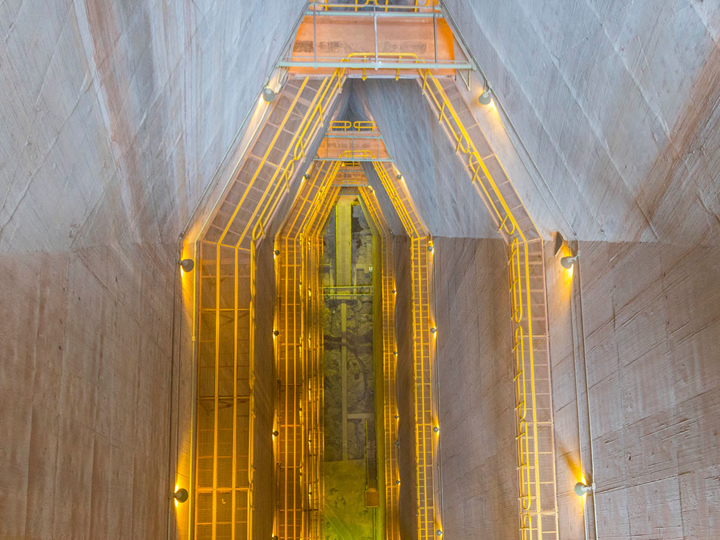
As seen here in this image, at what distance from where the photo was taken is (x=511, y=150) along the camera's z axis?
36.4 feet

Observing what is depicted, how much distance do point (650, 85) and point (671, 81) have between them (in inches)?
13.1

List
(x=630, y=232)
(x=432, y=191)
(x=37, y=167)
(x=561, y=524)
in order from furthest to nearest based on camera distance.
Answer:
(x=432, y=191), (x=561, y=524), (x=630, y=232), (x=37, y=167)

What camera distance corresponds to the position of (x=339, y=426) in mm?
29459

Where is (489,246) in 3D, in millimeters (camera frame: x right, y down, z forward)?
(2356, -418, 12997)

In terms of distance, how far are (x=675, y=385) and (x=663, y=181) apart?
83.0 inches

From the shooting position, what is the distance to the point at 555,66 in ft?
27.6

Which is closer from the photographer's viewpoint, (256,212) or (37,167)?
(37,167)

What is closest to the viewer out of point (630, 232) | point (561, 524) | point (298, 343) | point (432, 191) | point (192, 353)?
point (630, 232)

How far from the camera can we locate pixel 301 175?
56.7 ft

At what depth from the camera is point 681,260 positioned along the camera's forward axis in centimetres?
734

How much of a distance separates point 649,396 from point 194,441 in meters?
7.92

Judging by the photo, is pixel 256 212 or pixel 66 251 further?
pixel 256 212

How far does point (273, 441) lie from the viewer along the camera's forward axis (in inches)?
754

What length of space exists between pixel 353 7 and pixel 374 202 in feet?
43.5

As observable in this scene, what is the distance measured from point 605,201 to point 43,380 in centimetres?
662

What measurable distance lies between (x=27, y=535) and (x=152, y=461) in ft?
13.8

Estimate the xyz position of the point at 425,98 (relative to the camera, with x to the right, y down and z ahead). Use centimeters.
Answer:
(114, -301, 1252)

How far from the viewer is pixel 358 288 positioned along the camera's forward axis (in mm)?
30455

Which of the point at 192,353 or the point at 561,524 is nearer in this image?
the point at 561,524

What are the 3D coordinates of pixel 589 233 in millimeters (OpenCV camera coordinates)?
(3115, -490, 9743)

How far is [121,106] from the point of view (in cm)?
680

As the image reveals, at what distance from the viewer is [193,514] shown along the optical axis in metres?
12.3
